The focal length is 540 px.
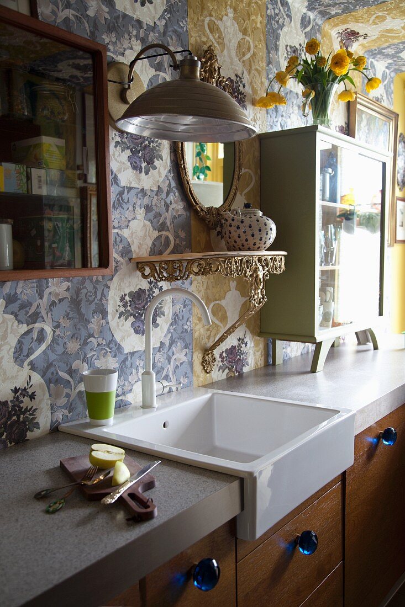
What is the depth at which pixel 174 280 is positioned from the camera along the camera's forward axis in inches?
64.0

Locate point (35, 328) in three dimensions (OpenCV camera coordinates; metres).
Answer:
(-0.42, 0.06, 1.35)

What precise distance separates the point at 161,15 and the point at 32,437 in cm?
133

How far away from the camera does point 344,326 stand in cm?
233

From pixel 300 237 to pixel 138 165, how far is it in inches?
30.3

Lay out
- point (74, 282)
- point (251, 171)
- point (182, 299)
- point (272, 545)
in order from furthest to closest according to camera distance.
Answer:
point (251, 171), point (182, 299), point (74, 282), point (272, 545)

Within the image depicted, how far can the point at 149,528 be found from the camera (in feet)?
2.90

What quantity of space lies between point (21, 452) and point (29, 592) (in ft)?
1.89

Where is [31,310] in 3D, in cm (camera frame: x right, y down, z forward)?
(-43, 2, 134)

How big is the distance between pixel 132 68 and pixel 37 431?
1.05 m

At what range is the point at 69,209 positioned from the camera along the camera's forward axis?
136 centimetres

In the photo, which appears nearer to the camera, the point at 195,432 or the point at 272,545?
the point at 272,545

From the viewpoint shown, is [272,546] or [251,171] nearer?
[272,546]

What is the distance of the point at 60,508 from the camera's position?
969 mm

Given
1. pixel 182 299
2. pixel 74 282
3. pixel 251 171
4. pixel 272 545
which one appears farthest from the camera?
pixel 251 171

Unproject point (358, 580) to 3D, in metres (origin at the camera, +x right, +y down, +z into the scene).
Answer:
(0.49, 0.87, 1.68)

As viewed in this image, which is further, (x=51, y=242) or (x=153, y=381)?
(x=153, y=381)

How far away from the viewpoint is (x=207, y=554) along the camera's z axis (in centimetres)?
103

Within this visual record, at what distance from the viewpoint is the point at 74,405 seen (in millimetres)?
1479

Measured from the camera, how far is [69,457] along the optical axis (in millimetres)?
1202

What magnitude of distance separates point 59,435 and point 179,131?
2.77 feet

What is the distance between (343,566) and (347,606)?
145mm

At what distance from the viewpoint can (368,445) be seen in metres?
1.70
